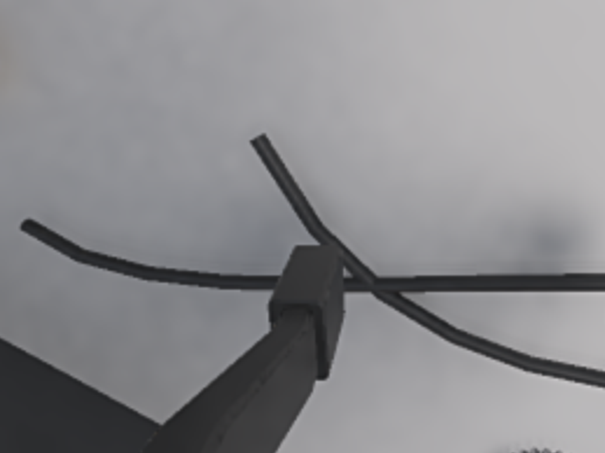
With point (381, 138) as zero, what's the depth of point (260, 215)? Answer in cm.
2.8
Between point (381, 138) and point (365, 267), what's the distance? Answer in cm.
3.9
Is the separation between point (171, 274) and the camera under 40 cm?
yes
